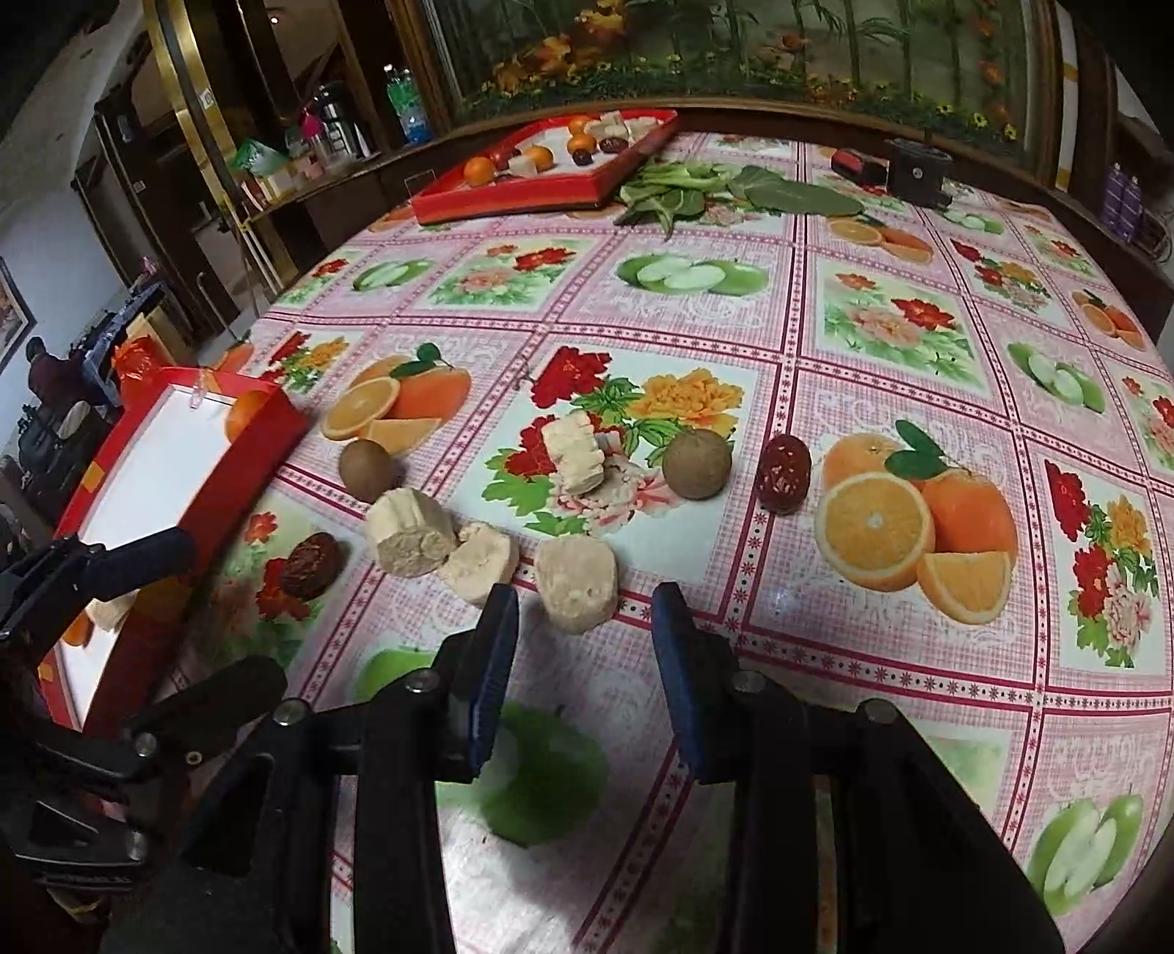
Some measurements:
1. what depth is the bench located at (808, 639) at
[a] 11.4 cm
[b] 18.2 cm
a
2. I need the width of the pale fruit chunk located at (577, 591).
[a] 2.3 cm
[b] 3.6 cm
a
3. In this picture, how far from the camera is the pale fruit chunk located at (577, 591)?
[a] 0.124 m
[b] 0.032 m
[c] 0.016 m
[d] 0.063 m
a
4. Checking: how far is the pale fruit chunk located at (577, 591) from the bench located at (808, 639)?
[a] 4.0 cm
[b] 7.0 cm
b
